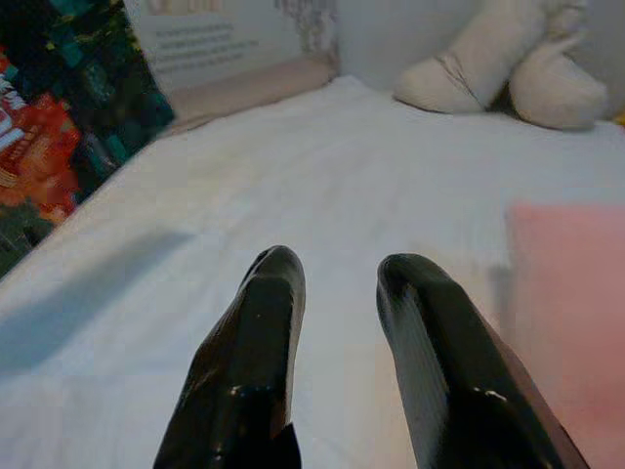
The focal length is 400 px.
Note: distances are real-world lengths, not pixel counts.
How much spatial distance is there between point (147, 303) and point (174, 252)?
0.08m

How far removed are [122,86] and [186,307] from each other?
19.3 centimetres

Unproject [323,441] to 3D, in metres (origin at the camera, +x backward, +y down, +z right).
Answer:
(-0.261, 0.140, 0.009)

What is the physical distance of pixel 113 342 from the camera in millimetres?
322

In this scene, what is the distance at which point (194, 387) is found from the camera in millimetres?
62

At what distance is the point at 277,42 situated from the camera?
100.6cm

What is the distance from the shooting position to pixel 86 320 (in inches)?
13.28

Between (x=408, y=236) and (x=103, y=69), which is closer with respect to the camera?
(x=103, y=69)

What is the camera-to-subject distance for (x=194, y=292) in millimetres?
373

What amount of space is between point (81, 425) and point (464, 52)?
41.71 inches

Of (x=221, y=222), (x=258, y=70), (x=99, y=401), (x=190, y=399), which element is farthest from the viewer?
(x=258, y=70)

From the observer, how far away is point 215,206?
52.2cm

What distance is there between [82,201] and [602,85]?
1071 mm

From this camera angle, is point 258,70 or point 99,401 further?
point 258,70

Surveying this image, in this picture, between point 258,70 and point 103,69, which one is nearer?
point 103,69

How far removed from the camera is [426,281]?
7.9cm

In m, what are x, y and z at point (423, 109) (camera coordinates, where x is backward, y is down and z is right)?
(-0.981, -0.300, 0.282)

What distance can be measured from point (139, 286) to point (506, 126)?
85.1 cm

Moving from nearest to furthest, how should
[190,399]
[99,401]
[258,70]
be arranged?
[190,399], [99,401], [258,70]

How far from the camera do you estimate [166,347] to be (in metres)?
0.32

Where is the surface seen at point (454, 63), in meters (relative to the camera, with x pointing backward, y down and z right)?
(-0.985, -0.417, 0.362)

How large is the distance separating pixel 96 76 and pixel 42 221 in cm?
11.4

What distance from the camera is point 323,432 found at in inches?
10.48
